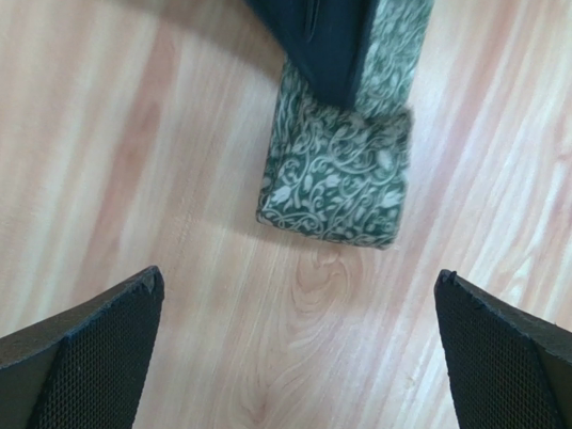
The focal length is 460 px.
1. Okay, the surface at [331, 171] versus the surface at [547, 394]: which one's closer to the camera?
the surface at [547, 394]
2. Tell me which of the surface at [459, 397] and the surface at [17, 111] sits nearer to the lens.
the surface at [459, 397]
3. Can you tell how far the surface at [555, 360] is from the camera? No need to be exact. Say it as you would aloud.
three inches
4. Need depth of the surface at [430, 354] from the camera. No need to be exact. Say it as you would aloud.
eight inches
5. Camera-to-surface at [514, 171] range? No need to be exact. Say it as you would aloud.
eight inches
